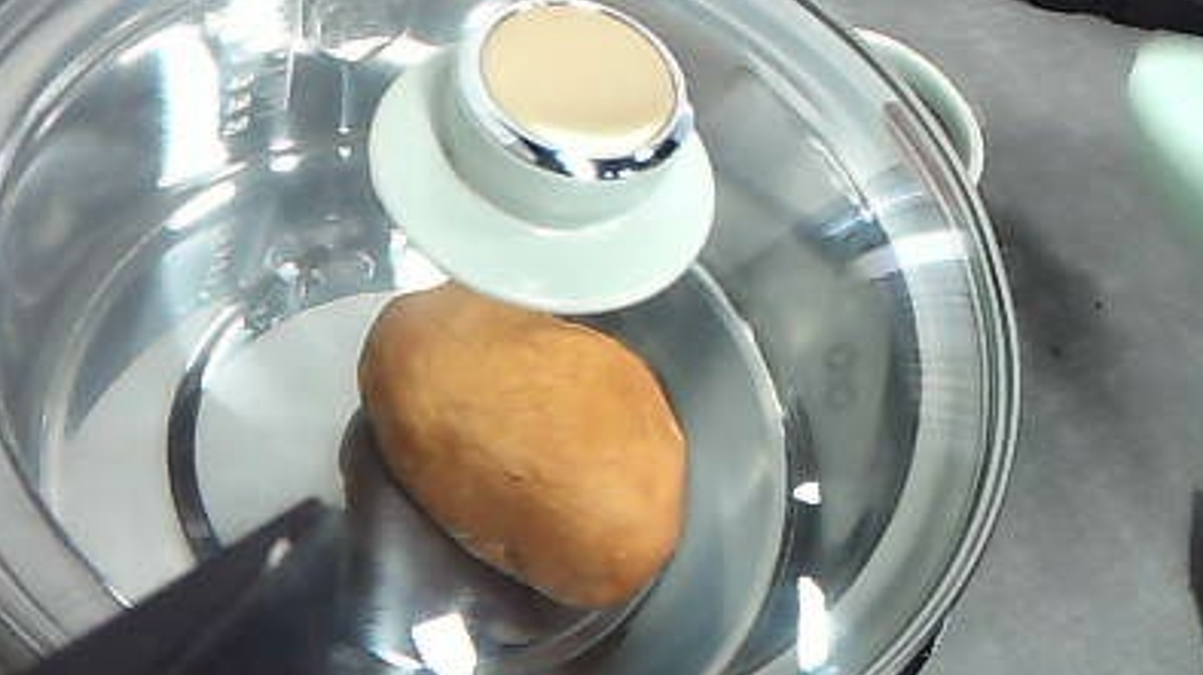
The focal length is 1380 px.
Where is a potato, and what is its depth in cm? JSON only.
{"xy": [526, 426], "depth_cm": 32.8}
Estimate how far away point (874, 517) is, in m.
0.334
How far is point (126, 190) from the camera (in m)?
0.342
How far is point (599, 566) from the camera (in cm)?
33.4
